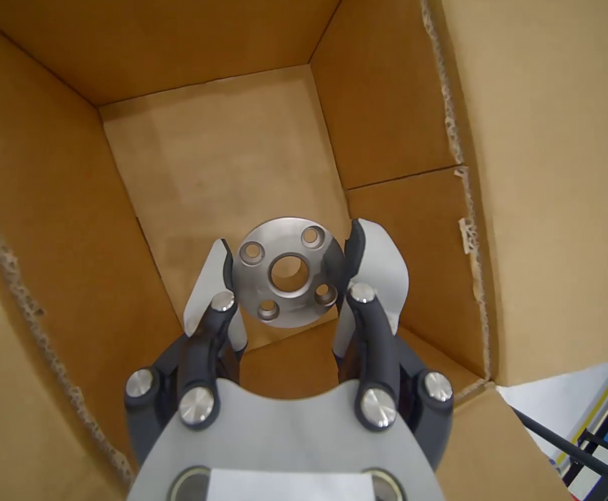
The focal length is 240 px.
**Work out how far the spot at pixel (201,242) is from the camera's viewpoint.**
Its depth is about 244 millimeters.

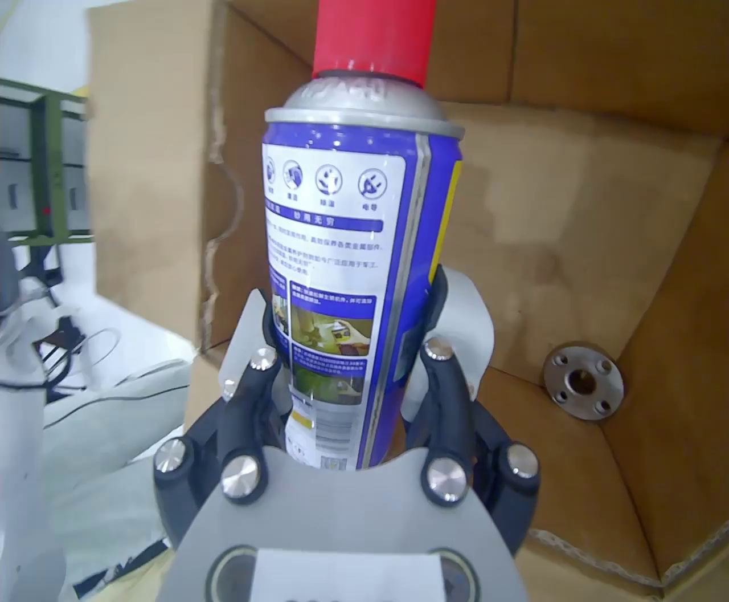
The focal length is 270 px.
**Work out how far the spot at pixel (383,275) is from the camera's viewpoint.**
Its depth is about 82 millimeters.

